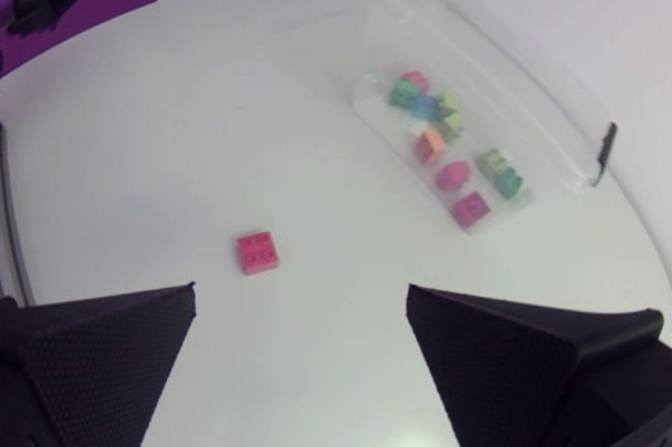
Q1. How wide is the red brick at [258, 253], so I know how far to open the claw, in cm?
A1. Close to 3.8 cm.

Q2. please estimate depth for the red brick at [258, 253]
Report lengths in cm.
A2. Close to 30.9 cm.

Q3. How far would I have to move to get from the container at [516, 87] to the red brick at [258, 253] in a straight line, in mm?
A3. About 366 mm apart.

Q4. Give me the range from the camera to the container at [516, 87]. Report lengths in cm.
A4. 35.7 cm or so.

